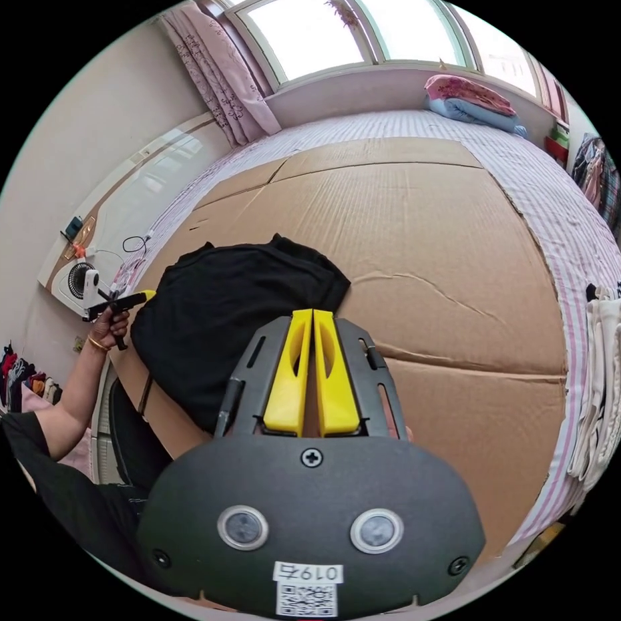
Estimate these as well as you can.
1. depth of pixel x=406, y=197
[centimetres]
Estimated at 38.5 cm.
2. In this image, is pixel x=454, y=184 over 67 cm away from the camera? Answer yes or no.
No.
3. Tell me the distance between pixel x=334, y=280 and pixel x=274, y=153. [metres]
Estimated: 1.429 m.
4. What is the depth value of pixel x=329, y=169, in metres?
0.605 m or so.
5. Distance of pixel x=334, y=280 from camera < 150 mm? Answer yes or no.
No.
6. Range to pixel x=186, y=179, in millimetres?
Somewhere near 1524 mm.
